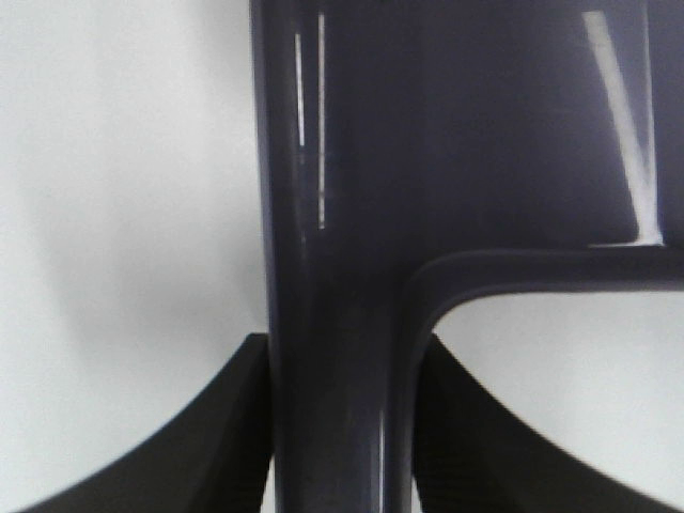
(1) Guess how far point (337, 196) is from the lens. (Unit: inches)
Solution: About 5.3 inches from the camera.
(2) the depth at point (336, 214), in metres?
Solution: 0.135 metres, roughly.
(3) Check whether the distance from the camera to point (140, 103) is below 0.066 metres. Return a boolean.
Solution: false
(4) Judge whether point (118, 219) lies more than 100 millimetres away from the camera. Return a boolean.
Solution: true
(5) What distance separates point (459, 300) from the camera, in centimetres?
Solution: It's 14.2 centimetres away.
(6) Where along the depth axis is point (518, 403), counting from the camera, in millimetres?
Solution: Around 158 millimetres.
